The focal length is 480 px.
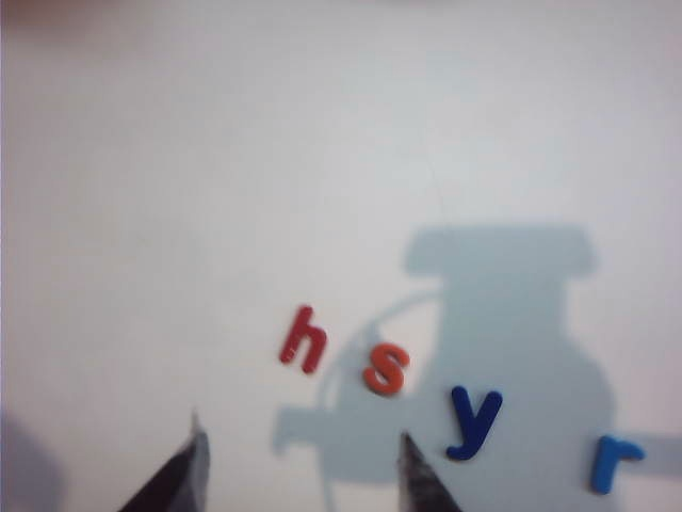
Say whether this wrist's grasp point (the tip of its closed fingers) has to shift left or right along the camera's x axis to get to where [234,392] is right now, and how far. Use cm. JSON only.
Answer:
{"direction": "left", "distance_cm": 4.9}

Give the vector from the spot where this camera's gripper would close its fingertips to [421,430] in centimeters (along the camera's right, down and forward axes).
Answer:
(4.3, 4.5, 13.0)

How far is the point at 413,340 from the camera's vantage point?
9.32 inches

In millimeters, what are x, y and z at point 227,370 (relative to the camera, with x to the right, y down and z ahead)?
(-63, 61, 257)

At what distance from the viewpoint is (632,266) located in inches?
8.70

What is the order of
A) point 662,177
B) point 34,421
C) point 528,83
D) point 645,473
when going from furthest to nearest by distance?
point 34,421
point 528,83
point 662,177
point 645,473

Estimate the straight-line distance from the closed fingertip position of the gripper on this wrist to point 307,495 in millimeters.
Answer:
157

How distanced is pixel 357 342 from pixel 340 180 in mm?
89

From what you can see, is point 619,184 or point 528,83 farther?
point 528,83

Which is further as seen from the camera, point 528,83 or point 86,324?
point 86,324

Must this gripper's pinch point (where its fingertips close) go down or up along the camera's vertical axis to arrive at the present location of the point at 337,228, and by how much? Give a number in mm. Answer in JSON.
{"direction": "up", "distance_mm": 51}

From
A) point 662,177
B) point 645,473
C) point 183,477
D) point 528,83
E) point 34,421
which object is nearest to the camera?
point 183,477

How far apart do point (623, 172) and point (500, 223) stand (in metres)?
0.061

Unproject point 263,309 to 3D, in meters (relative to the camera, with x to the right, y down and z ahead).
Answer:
(-0.045, 0.030, 0.260)

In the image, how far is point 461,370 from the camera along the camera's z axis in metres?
0.228

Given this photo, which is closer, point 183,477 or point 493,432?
point 183,477

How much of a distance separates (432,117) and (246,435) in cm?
19.3

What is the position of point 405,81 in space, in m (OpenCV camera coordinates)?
(0.033, -0.097, 0.272)

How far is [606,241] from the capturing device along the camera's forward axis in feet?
0.741

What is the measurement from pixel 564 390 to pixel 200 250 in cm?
20.1

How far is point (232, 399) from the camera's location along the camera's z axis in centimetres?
25.2

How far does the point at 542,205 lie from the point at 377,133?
0.095 m

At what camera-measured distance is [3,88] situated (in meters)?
0.352

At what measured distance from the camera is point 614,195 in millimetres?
230

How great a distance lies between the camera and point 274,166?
27.9cm

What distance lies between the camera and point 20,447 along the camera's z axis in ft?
0.911

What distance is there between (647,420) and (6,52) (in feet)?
1.531
